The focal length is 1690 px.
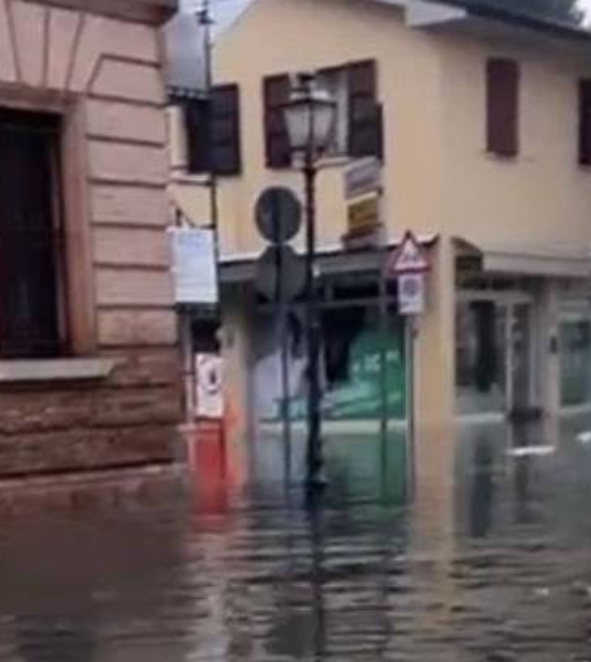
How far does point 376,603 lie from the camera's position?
10.2m

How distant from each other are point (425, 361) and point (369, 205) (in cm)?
288

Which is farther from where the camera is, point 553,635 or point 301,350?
point 301,350

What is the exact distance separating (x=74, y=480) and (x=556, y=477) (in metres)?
6.75

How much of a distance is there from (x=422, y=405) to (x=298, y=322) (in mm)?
2948

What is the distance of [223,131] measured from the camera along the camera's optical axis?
3045 centimetres

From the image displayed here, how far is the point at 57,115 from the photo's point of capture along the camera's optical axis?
1476 cm

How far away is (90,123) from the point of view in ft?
48.9

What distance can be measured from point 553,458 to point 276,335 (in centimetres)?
948

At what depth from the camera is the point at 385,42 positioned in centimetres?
2932

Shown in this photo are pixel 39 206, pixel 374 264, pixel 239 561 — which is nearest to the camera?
pixel 239 561

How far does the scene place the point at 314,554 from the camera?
1256cm

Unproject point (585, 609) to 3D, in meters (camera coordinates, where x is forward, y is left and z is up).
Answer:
(9.95, -1.70, -1.64)

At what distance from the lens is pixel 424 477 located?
1952 centimetres

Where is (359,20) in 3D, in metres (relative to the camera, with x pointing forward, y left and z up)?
(29.55, -1.10, 5.37)

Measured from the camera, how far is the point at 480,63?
2976 cm

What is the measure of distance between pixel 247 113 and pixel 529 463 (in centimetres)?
1157

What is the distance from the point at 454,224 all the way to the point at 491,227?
1.14m

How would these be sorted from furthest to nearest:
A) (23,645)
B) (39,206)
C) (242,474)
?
(242,474)
(39,206)
(23,645)

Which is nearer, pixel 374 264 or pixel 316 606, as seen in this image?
pixel 316 606

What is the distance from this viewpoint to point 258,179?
30565 millimetres

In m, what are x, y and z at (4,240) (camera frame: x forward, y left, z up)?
(14.53, 2.52, 0.78)

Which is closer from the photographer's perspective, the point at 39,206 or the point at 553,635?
the point at 553,635
